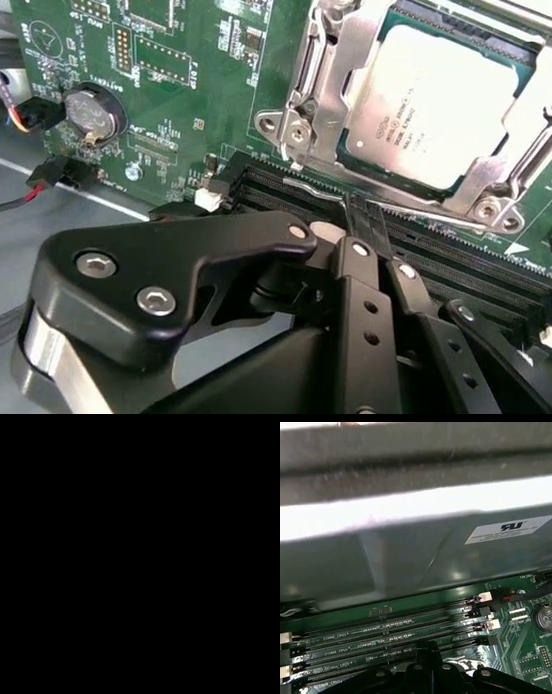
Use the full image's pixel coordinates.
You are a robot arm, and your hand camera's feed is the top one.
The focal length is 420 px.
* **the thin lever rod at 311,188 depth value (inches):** 6.3
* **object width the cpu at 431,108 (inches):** 1.7
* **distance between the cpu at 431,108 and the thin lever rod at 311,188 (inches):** 2.2
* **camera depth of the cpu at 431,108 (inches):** 4.8
